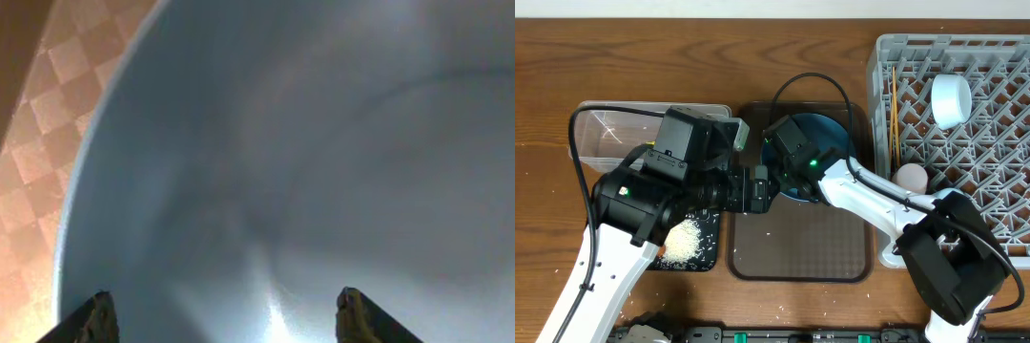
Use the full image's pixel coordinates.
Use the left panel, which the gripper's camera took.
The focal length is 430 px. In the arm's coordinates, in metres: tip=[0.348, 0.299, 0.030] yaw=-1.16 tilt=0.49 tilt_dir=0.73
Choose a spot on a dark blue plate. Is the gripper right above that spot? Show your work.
Dark blue plate: at (367, 134)
Spot straight below the gripper: (233, 298)
Error right in the picture ≈ 0.038 m
Error up in the picture ≈ 0.047 m
Picture right, in the arm's axes = (cos(yaw), sin(yaw)) = (cos(-1.16), sin(-1.16)) = (0.399, -0.917)
Picture up, in the arm's axes = (-sin(yaw), cos(yaw)) = (0.917, 0.399)
Move = error right × picture right + error up × picture up = 0.038 × (0.399, -0.917) + 0.047 × (0.917, 0.399) = (0.058, -0.016) m
New position = tip + move = (0.348, 0.299) + (0.058, -0.016) = (0.406, 0.283) m
Distance to move = √(0.058² + (-0.016)²) = 0.060 m
Lined up (within 0.02 m)? 0.060 ≥ 0.02, so no
